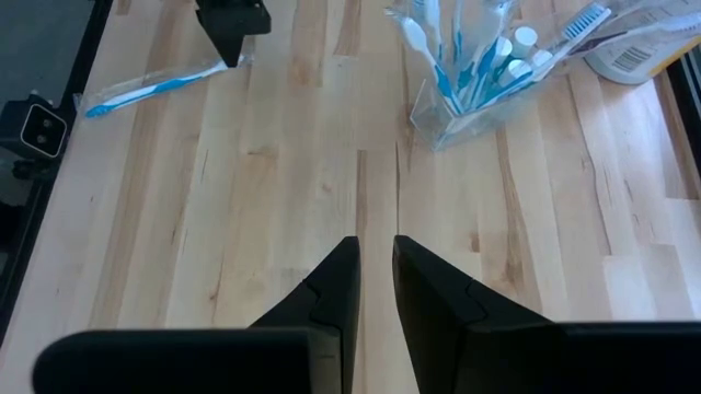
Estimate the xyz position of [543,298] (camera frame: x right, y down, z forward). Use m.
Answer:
(0.198, 0.105, 0.359)

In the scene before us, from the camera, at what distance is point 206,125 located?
0.400 m

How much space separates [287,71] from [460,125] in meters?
0.213

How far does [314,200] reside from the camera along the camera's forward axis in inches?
14.94

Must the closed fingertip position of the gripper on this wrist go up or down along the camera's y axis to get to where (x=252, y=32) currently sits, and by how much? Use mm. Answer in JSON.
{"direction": "up", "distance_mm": 164}

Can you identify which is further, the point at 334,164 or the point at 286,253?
the point at 334,164

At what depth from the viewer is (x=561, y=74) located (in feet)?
1.483

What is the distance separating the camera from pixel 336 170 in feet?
1.287

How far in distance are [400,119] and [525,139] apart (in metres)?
0.149

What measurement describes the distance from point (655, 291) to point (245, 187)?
17.42 inches

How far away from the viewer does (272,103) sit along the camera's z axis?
0.414 metres

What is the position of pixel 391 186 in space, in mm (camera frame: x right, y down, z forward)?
(46, -9, 390)

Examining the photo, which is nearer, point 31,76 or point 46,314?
point 46,314

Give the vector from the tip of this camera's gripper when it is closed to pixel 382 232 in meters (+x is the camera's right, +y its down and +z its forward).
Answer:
(0.025, 0.021, 0.263)

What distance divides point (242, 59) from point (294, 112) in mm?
97

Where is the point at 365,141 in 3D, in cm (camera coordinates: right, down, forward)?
(1.9, -6.0, 40.5)

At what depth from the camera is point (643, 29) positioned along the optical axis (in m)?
0.323

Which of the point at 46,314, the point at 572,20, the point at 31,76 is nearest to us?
the point at 572,20

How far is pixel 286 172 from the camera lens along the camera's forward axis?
388 mm

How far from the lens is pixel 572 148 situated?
41.8cm

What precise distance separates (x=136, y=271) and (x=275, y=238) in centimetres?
13.7

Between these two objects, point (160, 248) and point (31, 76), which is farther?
point (31, 76)

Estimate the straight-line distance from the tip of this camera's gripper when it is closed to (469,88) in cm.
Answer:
27.4

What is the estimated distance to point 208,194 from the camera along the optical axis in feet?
1.229

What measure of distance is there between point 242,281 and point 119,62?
11.90 inches

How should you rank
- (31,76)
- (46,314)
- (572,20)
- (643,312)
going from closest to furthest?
1. (572,20)
2. (46,314)
3. (643,312)
4. (31,76)

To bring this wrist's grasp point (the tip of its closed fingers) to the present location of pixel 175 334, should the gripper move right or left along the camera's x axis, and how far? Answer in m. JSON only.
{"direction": "left", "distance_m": 0.028}
